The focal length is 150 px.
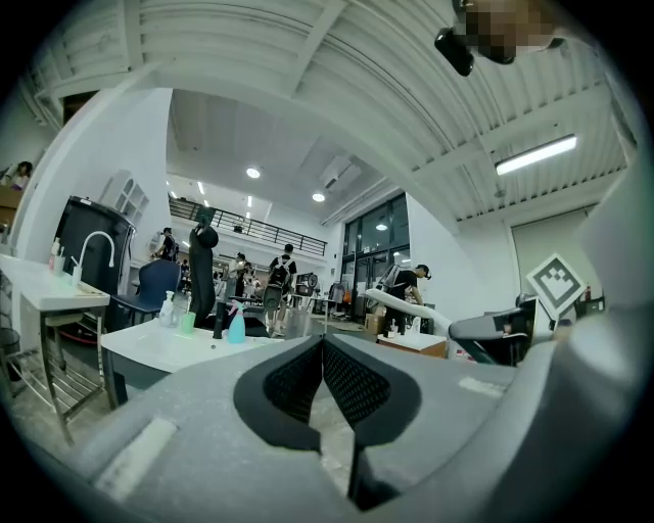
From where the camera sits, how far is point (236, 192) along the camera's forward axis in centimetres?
552.0

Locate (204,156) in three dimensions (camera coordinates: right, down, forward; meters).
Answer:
(-4.389, -3.787, 4.201)

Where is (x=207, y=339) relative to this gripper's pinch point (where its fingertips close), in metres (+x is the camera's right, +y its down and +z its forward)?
(-0.522, 0.304, 0.432)

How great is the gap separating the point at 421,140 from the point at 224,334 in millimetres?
2489

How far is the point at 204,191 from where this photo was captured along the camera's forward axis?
4852 mm

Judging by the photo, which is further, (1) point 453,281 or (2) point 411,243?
(2) point 411,243

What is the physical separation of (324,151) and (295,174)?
144.8cm

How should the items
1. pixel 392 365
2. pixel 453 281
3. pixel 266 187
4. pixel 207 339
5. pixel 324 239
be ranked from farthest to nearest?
pixel 324 239 > pixel 266 187 > pixel 453 281 > pixel 207 339 > pixel 392 365

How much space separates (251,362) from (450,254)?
3.896 metres

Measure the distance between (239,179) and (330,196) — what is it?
381.2 cm

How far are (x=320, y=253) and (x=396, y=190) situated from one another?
423.4 cm

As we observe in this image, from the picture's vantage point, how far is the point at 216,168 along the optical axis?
15.458 feet

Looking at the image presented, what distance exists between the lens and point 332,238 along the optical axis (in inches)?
278.78

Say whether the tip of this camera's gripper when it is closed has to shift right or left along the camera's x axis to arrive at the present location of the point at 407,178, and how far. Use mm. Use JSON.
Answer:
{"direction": "right", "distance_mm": 1065}

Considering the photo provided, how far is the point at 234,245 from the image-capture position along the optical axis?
5.256 m

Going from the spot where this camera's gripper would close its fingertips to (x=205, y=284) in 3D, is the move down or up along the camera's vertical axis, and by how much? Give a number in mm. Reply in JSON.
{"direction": "down", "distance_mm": 112}

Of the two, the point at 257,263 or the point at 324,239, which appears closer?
the point at 257,263

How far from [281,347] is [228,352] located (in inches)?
25.06

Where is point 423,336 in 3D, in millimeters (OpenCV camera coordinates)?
(988, 770, 1282)

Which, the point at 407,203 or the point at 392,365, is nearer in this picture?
the point at 392,365

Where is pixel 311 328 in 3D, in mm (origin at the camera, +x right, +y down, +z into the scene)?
(-295, 1585, 3338)

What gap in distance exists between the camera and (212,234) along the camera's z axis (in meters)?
0.969

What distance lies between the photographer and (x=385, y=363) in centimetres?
6.4

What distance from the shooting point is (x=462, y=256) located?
8.423 ft

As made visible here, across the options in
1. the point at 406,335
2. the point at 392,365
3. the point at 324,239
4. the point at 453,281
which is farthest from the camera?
the point at 324,239

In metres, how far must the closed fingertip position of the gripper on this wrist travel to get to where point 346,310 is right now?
5.804

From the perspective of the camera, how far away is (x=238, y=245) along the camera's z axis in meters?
5.321
